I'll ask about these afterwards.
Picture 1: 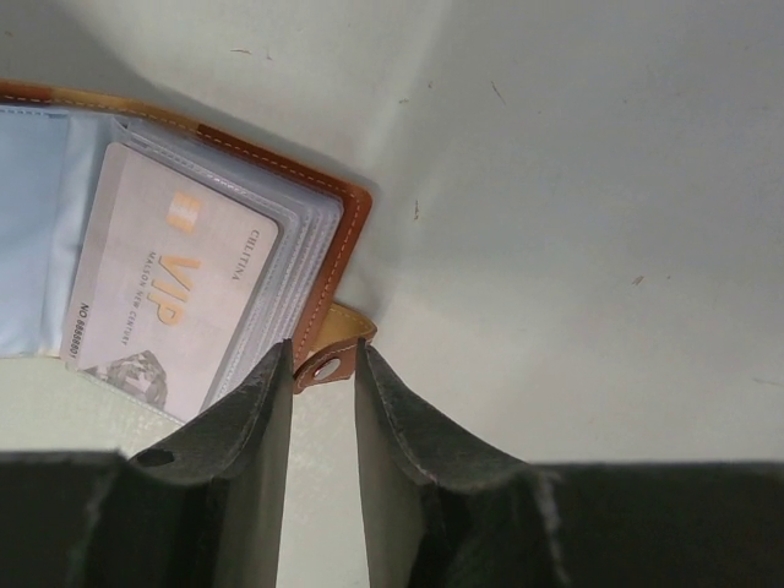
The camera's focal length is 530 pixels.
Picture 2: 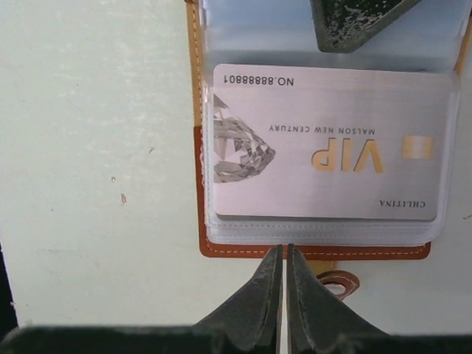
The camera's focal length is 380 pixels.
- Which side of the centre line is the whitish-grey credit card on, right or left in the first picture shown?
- Left
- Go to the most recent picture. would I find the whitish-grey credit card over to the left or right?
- Right
